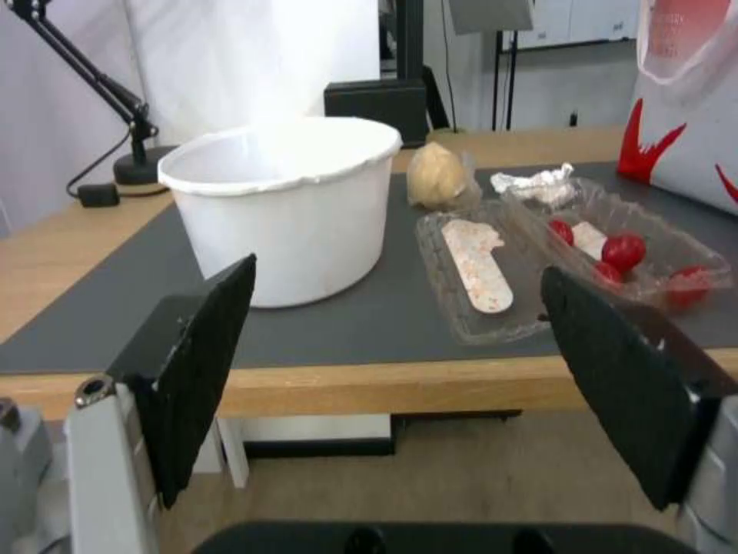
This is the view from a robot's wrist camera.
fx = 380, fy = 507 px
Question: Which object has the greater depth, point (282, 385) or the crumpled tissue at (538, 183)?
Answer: the crumpled tissue at (538, 183)

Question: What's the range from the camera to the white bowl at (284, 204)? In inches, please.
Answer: 11.1 inches

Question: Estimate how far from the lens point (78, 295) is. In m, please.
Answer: 0.377 metres

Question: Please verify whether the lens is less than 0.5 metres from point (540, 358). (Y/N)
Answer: Y

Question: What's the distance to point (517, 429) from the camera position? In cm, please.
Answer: 125.7 centimetres

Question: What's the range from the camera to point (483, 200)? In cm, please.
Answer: 50.6 centimetres

